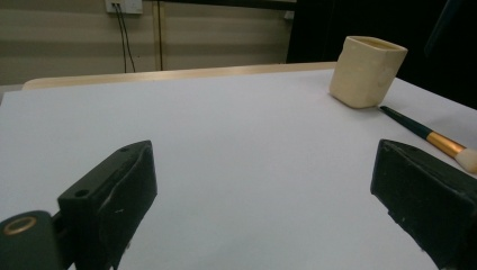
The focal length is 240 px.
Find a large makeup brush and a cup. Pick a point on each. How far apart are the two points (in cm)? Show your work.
Large makeup brush: at (462, 154), depth ≈ 33.4 cm
Cup: at (371, 57), depth ≈ 38.8 cm
Gap in the image plane ≈ 17.9 cm
Depth gap = 38.8 - 33.4 = 5.4 cm
Straight-line distance = sqrt(gap in the image plane^2 + depth gap^2) = sqrt(17.9^2 + 5.4^2) = 18.7 cm
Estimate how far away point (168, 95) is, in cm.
39.6
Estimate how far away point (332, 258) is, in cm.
20.0
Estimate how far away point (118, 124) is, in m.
0.314
